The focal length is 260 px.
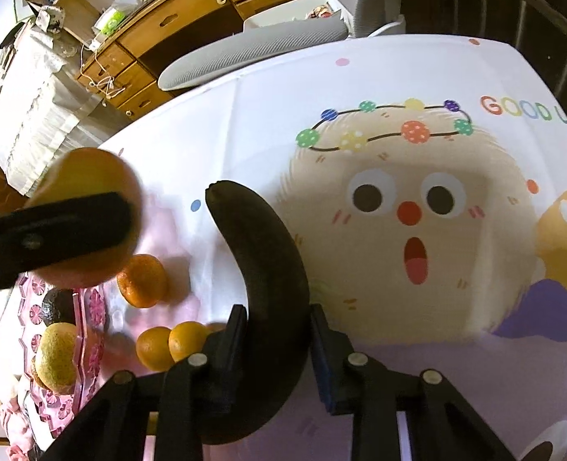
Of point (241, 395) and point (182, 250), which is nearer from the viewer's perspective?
point (241, 395)

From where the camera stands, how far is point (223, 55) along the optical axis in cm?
23.0

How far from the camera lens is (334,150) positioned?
6.38 inches

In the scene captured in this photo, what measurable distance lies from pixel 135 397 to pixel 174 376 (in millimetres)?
16

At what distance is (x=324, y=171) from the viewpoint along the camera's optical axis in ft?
0.524

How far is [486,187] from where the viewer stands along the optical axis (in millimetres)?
117

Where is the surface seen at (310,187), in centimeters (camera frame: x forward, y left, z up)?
(16.0, -1.7, 2.8)

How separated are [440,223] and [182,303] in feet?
0.586

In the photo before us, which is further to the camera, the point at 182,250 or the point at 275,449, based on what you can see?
the point at 182,250

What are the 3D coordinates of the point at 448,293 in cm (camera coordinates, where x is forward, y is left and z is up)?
(11.1, -8.8, -3.2)

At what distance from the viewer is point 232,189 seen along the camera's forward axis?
0.120m

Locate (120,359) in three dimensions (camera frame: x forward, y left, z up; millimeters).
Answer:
(178, 153, -119)

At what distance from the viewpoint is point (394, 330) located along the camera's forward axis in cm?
11.6

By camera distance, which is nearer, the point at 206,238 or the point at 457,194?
the point at 457,194

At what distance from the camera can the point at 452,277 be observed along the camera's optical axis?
0.369ft

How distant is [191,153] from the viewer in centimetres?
21.5

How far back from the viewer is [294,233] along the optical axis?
0.505 feet

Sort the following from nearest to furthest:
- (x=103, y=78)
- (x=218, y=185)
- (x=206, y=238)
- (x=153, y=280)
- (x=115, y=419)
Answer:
(x=115, y=419), (x=218, y=185), (x=153, y=280), (x=206, y=238), (x=103, y=78)

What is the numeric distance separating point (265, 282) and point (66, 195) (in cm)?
9.0

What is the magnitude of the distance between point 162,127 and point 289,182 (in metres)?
0.191

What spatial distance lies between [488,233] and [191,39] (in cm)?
153.7

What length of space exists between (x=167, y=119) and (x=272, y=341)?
27.0 cm

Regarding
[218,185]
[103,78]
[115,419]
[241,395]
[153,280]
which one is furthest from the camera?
[103,78]
